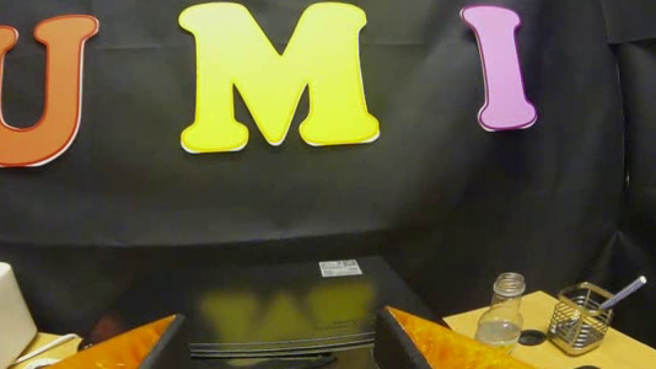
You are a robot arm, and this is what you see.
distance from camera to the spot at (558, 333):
47.1 cm
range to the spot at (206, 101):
59.1 cm
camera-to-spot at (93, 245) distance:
55.0 cm
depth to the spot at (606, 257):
83.5 cm
